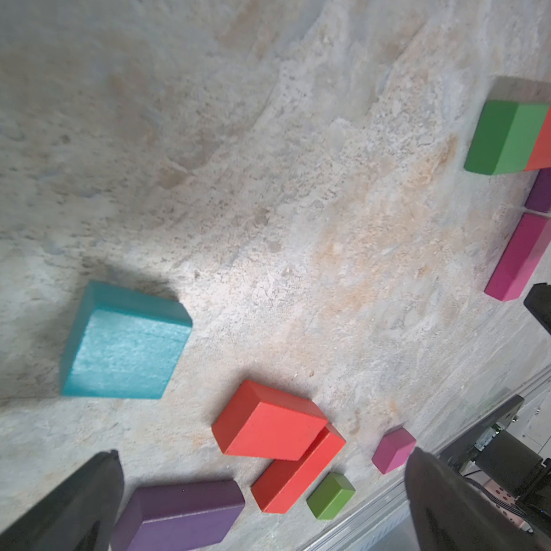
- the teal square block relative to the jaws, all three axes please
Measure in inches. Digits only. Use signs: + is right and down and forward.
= (-1.6, -1.4, +0.4)
